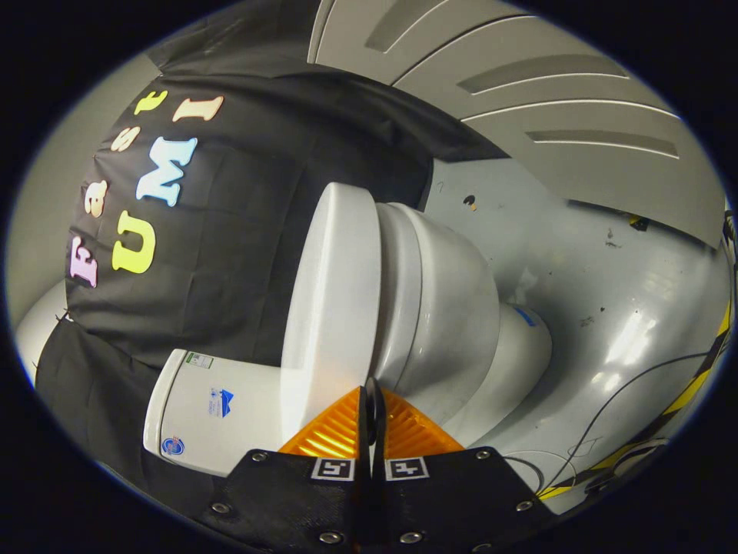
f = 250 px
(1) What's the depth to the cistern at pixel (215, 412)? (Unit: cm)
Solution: Roughly 31.6 cm.
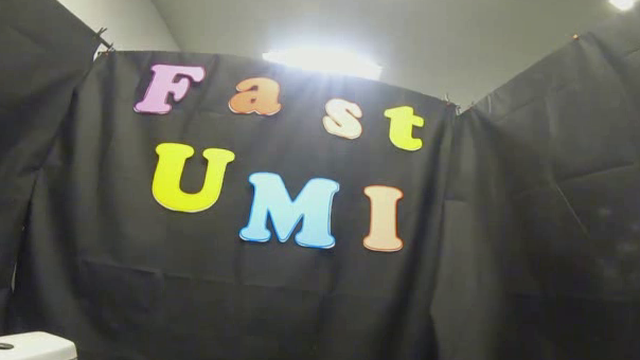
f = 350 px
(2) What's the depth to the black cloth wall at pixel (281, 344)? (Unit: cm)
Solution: Roughly 107.9 cm.
